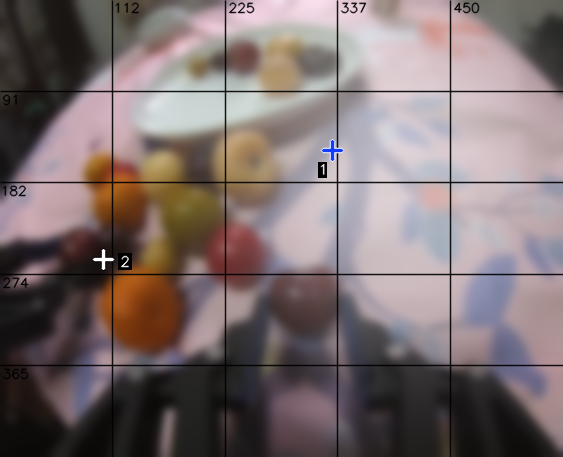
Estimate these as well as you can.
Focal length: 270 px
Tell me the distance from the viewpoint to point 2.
15.2 centimeters
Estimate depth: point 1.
19.3 centimeters
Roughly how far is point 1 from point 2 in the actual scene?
17.8 centimeters
